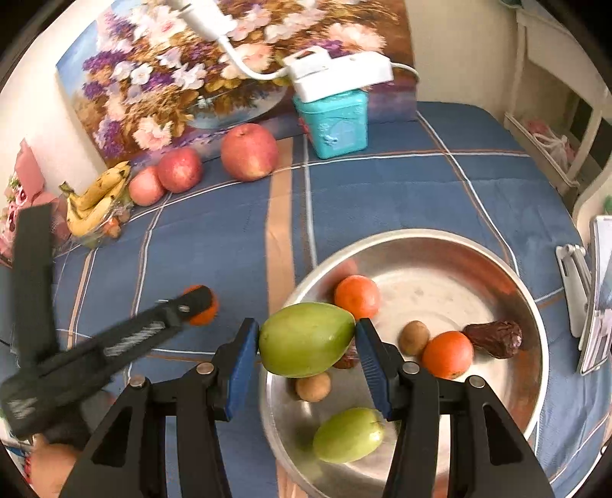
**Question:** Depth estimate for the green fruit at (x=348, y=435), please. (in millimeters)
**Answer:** Approx. 120 millimeters.

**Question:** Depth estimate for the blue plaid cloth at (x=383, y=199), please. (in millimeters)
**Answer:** Approx. 230 millimeters.

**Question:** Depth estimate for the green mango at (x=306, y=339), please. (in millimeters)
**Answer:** Approx. 104 millimeters.

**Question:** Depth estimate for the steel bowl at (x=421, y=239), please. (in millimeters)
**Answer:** Approx. 176 millimeters.

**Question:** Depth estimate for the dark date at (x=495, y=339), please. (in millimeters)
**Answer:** Approx. 126 millimeters.

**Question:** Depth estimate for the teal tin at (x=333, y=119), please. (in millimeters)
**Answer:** Approx. 235 millimeters.

